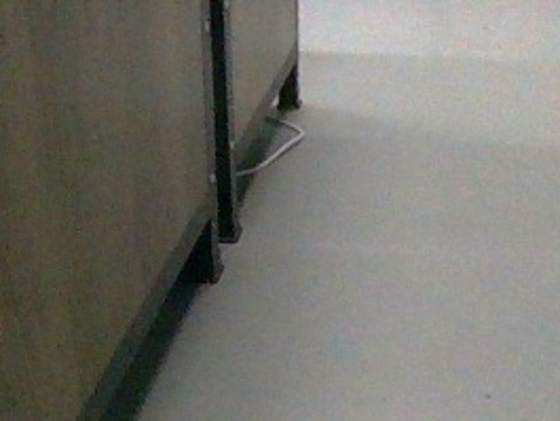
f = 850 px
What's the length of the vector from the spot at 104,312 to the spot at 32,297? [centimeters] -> My estimate is 17.1 centimeters.
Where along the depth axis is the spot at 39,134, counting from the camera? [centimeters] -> Maybe 61.4 centimeters.
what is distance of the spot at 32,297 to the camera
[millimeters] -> It's about 607 millimeters away.
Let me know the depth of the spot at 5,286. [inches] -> Close to 22.3 inches.
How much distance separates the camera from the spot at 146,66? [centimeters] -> It's about 87.0 centimeters away.
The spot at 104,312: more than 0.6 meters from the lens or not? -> yes
